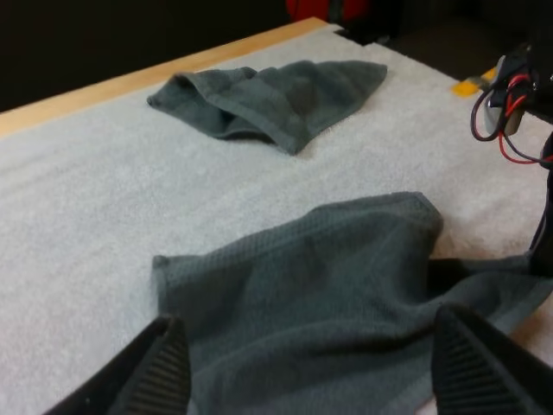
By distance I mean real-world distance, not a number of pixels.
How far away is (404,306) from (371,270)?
0.040 meters

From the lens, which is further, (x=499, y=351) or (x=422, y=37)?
(x=422, y=37)

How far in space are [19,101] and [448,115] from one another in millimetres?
588

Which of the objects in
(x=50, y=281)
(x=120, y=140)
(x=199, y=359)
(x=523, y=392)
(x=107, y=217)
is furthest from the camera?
(x=120, y=140)

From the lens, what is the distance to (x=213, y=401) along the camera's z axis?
360 mm

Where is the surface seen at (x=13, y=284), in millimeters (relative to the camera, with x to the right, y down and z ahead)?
(-235, 58, 455)

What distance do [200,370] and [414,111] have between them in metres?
0.454

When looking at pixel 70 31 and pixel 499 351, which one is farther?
pixel 70 31

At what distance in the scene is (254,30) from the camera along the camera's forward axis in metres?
0.951

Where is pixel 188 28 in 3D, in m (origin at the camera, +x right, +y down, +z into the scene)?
(-0.162, -0.308, 0.869)

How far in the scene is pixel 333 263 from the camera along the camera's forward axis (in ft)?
1.447

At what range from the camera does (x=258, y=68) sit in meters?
0.779

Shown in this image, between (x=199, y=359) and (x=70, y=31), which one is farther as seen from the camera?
(x=70, y=31)

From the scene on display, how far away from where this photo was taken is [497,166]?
0.597 m

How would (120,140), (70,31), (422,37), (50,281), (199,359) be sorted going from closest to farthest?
(199,359), (50,281), (120,140), (70,31), (422,37)

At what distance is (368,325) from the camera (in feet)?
1.300

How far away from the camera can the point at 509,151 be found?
24.44 inches

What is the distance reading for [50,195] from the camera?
0.546 metres

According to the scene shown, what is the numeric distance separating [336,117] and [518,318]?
35.8cm

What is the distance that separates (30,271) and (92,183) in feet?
0.423

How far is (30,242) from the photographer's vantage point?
494 mm

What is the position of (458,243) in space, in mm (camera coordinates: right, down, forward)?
(162, 25, 502)

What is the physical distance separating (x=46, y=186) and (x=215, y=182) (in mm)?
176
